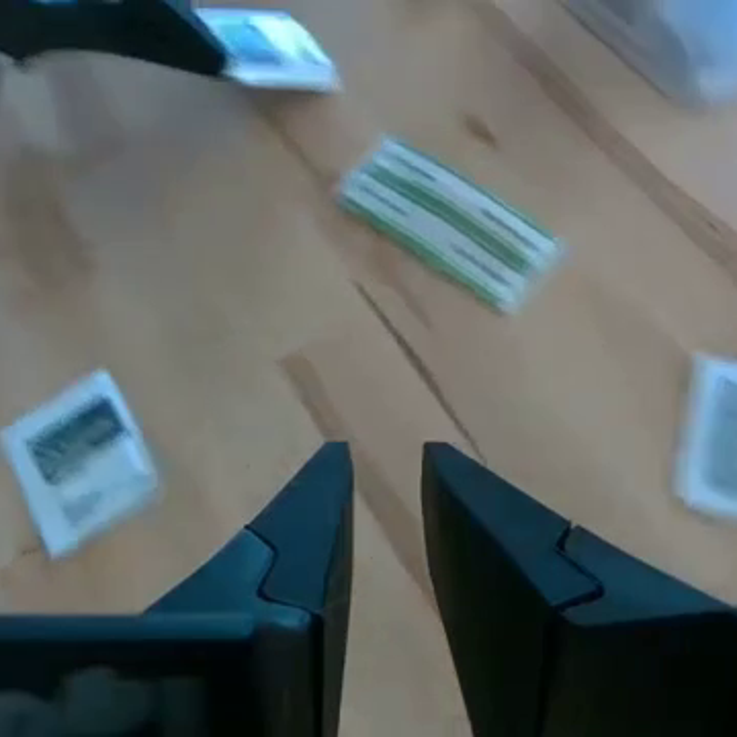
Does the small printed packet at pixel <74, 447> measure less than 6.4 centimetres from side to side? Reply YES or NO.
YES
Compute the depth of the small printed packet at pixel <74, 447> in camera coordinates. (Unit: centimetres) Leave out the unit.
25.8
